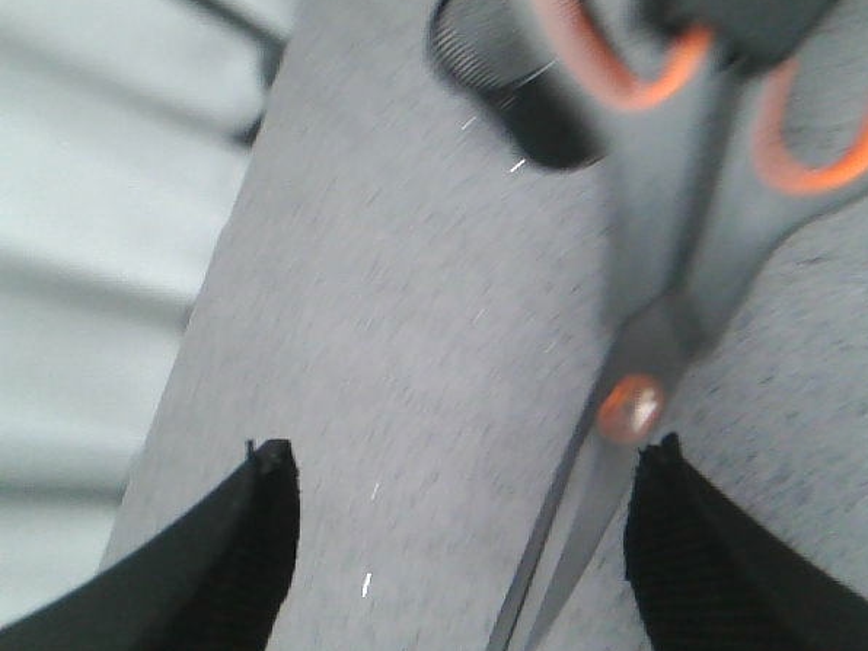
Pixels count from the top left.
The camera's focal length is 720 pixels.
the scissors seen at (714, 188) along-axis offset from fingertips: 0.097 metres
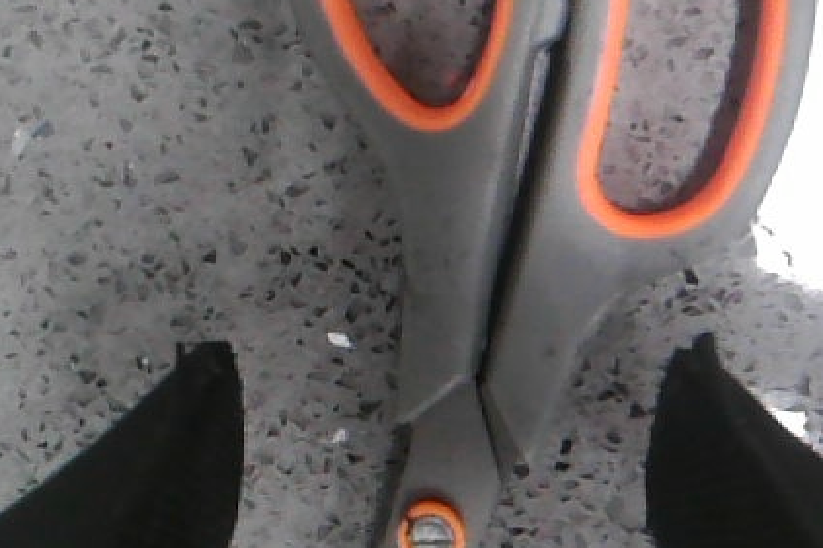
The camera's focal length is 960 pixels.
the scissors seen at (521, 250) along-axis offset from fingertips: 0.031 metres
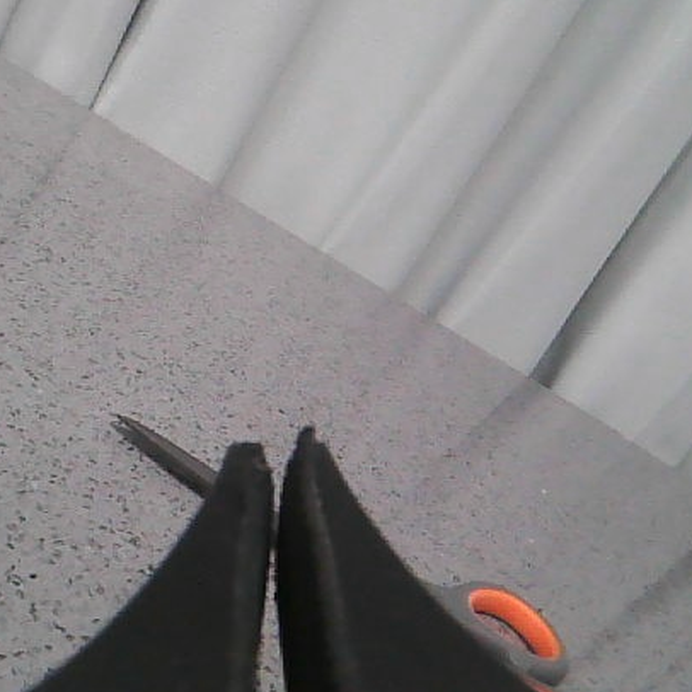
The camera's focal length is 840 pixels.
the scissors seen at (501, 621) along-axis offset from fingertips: 0.161 metres
